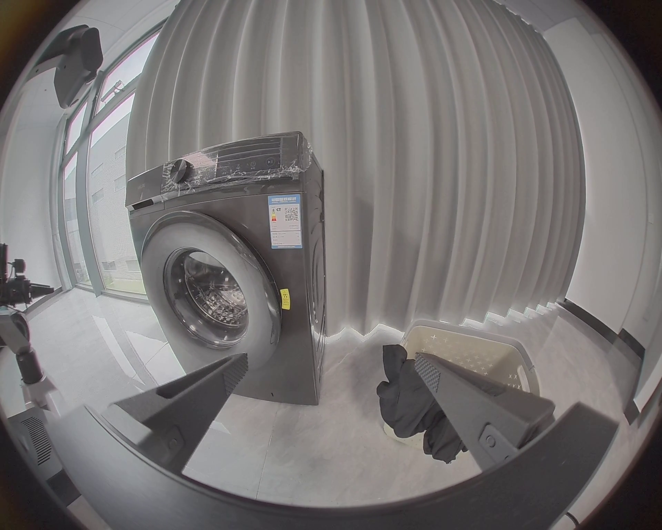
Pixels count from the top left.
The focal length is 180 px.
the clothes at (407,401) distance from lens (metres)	0.294
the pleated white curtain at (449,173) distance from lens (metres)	0.690
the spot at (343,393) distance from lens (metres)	0.619
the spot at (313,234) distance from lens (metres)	0.458
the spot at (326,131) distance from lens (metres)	0.629
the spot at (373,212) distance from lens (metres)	0.727
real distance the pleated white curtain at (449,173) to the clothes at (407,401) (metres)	0.900
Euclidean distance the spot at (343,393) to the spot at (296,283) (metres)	0.538
